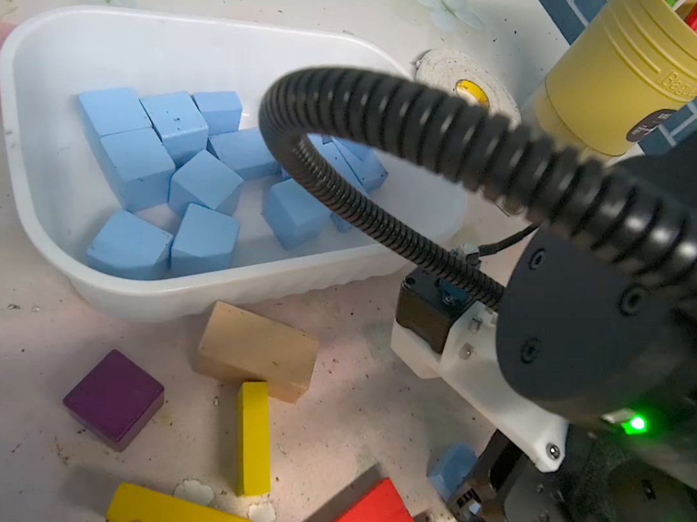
1. Starting at the tape roll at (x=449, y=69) and applying the offset to the yellow cup twice, on which side of the yellow cup do you land, right or left?
A: right B: left
A
2. Using a camera frame where z increases straight out from the lens, is the z value of the tape roll larger than that of the purple cube at (x=115, y=400)?
A: no B: yes
B
3. In a depth visualization where nearer surfaces are drawn brighter, which would appear brighter, the tape roll or the wooden brick at (x=249, y=348)?
A: the tape roll B: the wooden brick
B
4. Reading the image from its top edge downward, does the tape roll come after the wooden brick at (x=249, y=348)?
A: yes B: no
B
5. To set a cup down as far from the white tray at (x=80, y=48) as possible, which side of the image should it go on, right or left?
A: left B: right
B
6. If the tape roll and the wooden brick at (x=249, y=348) traded places, would the tape roll end up to the left or right of the wooden brick at (x=249, y=348)?
A: right B: left
B
